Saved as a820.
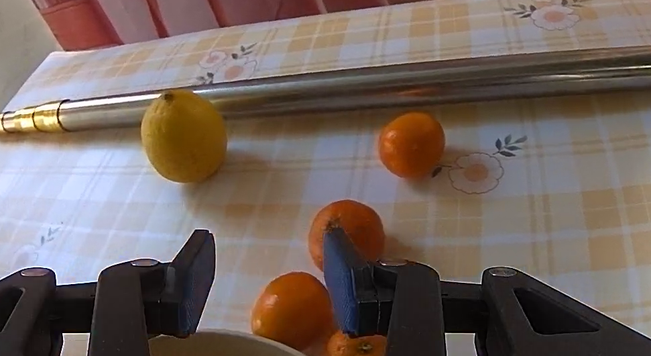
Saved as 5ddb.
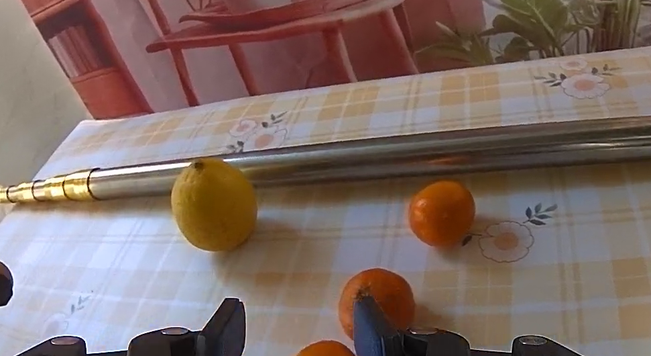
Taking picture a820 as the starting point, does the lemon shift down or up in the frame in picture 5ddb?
down
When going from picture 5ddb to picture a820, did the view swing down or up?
down
